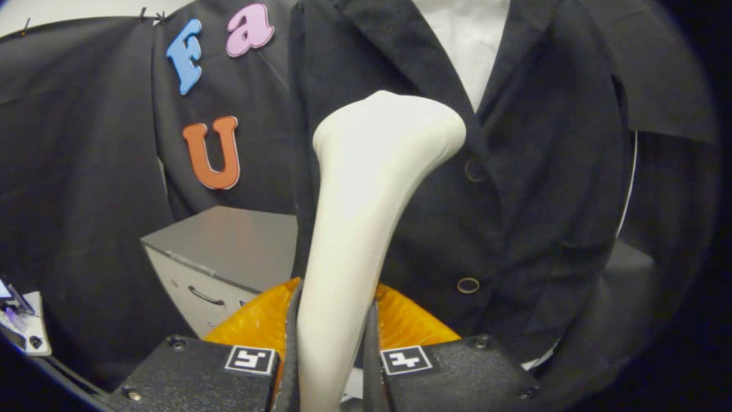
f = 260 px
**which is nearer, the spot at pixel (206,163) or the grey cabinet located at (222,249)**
the grey cabinet located at (222,249)

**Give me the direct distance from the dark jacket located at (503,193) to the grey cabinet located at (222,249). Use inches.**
approximately 19.8 in

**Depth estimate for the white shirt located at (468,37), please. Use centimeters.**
approximately 19.5 cm

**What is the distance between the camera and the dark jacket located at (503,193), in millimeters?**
approximately 216 mm

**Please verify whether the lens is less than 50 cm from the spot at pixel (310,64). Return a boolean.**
true

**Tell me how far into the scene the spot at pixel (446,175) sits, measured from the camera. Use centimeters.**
approximately 22.4 cm

